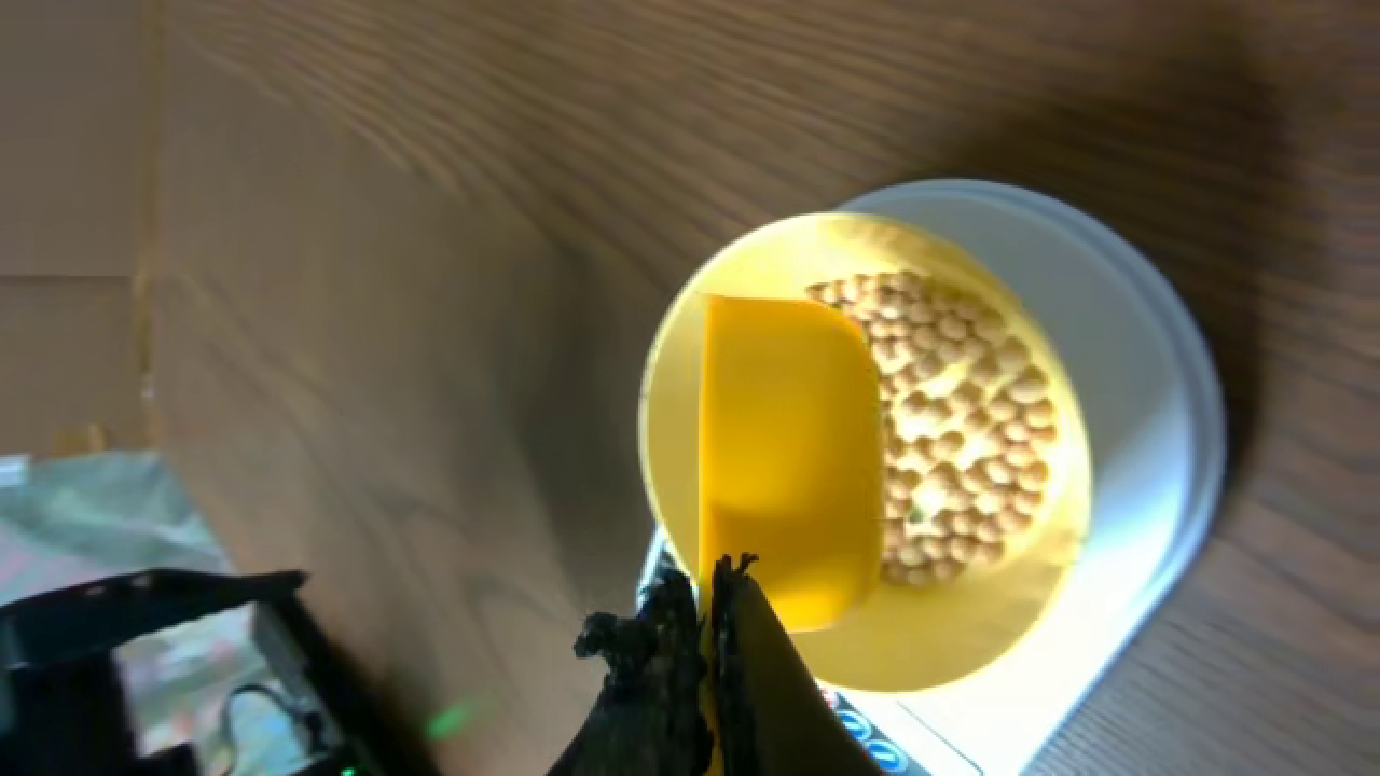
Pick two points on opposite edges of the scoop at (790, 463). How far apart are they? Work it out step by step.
Actual size ≈ 3.1 cm
Edge pixels: (698, 462), (879, 465)
Size in the image = sqrt((879 - 698)^2 + (465 - 462)^2) = 181 px
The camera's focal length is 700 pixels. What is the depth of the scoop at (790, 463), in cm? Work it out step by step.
Distance from the camera = focal length * actual size / size in the image = 700 * 3.1 / 181 = 12.0 cm
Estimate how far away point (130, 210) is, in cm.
69.6
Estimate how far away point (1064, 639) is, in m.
0.187
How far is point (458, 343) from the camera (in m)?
0.400
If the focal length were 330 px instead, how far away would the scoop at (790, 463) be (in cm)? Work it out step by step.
Distance from the camera = focal length * actual size / size in the image = 330 * 3.1 / 181 = 5.7 cm
